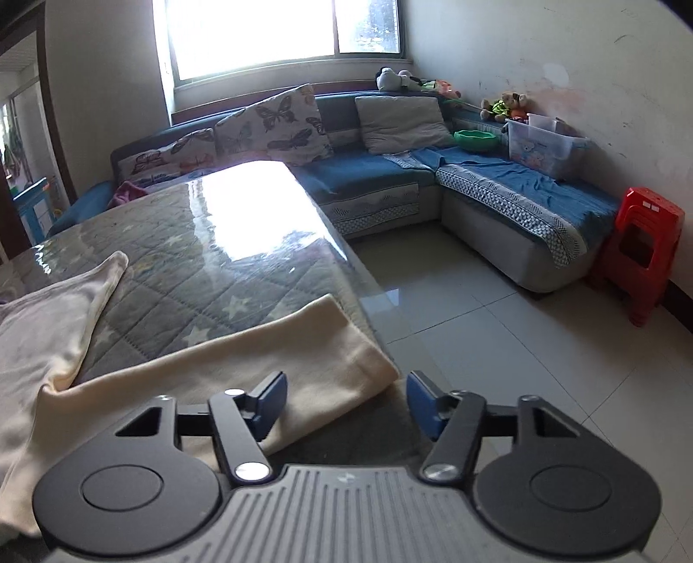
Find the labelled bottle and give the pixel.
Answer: This image doesn't seem to have a labelled bottle in it.
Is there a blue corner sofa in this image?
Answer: yes
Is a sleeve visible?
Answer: yes
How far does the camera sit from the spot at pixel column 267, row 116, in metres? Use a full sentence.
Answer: The spot at pixel column 267, row 116 has a depth from the camera of 1.57 m.
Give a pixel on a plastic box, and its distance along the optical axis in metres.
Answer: column 546, row 145, 1.27 m
